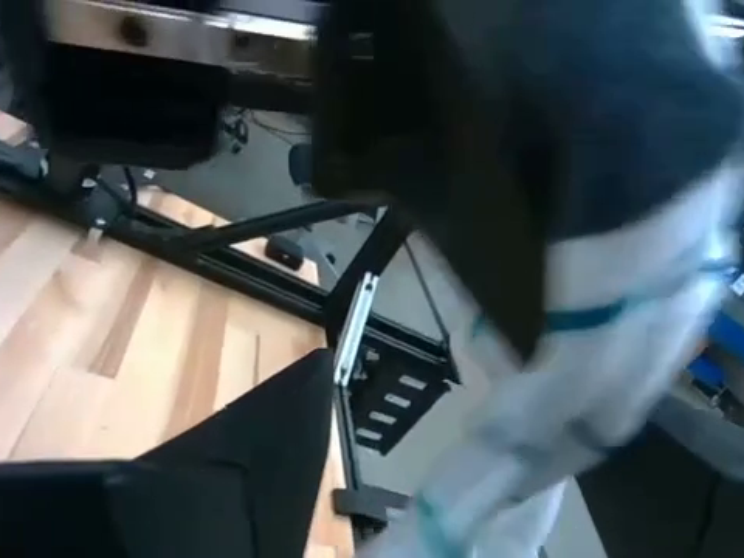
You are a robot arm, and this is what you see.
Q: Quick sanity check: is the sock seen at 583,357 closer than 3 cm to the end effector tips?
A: No
